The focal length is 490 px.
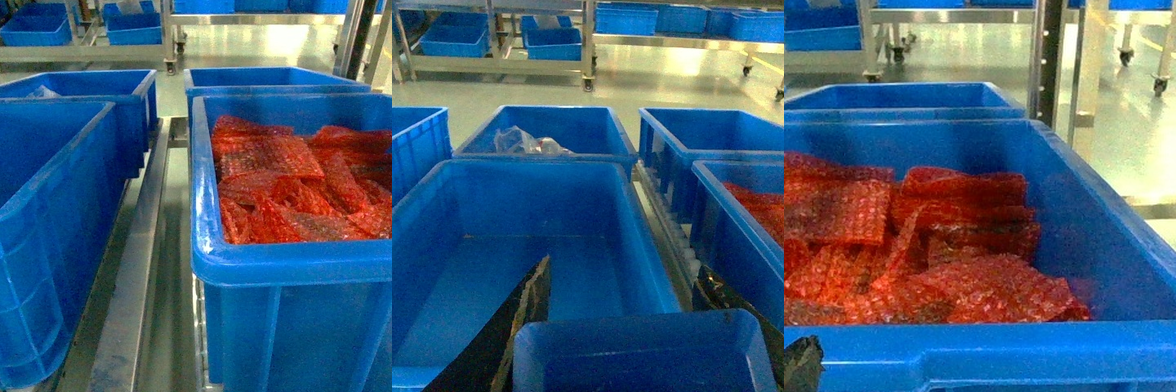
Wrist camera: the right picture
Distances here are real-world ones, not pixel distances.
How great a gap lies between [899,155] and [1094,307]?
14.52 inches

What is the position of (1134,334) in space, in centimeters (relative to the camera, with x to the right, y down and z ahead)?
(5.4, 4.9, 17.1)

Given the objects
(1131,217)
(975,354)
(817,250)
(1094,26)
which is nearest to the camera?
(975,354)

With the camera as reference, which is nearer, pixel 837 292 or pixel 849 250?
pixel 837 292

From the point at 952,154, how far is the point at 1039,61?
342 mm

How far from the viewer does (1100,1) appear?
0.844 meters

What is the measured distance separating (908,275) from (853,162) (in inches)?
10.52

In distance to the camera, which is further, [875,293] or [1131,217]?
[875,293]

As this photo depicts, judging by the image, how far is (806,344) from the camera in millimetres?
91

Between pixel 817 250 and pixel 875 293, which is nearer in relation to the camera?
pixel 875 293

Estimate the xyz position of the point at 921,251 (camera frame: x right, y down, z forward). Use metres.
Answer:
(-0.053, 0.051, 0.443)

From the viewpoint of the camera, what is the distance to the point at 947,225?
506mm

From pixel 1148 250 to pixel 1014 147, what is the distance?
15.53 inches

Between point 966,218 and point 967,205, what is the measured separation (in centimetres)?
1.9

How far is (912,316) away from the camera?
1.040 feet

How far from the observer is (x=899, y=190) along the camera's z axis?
1.799ft

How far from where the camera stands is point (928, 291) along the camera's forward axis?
34.0cm

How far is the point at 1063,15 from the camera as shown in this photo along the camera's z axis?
2.797ft

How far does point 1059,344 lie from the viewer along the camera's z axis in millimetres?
165

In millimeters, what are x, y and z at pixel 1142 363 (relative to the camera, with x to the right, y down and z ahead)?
(55, 57, 165)

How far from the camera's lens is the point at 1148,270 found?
22.9cm

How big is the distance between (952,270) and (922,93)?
2.543 feet

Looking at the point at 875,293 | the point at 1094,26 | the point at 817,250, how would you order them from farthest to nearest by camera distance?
the point at 1094,26 → the point at 817,250 → the point at 875,293
